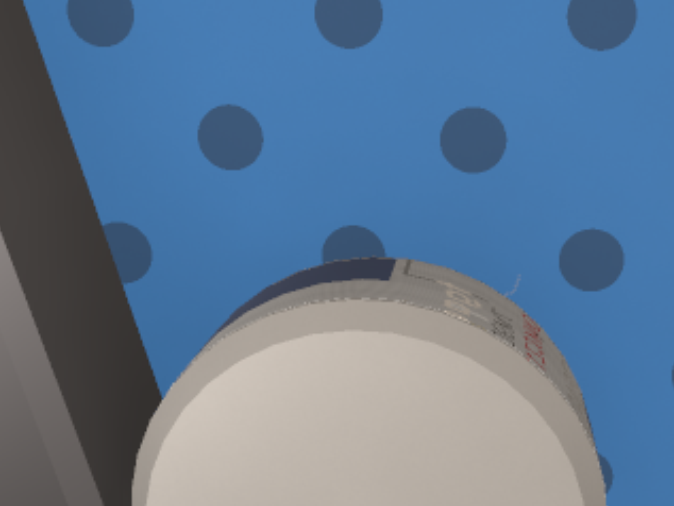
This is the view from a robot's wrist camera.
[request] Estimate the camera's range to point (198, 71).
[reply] Roughly 187 mm.
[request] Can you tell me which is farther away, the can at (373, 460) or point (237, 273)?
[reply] It's point (237, 273).
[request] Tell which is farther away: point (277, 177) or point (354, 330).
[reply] Point (277, 177), by depth.
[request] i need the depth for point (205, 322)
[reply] Close to 201 mm.
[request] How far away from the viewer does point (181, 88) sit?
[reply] Somewhere near 189 mm.
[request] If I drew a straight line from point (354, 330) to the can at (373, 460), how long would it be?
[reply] Close to 23 mm.
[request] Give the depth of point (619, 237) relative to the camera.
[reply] Depth: 183 mm.
